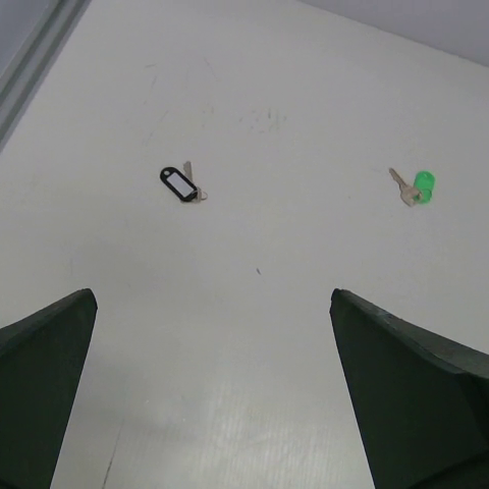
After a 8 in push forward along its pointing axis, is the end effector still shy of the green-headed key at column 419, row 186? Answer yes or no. yes
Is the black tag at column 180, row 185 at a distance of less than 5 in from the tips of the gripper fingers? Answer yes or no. no
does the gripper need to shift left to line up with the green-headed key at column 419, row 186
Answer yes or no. no
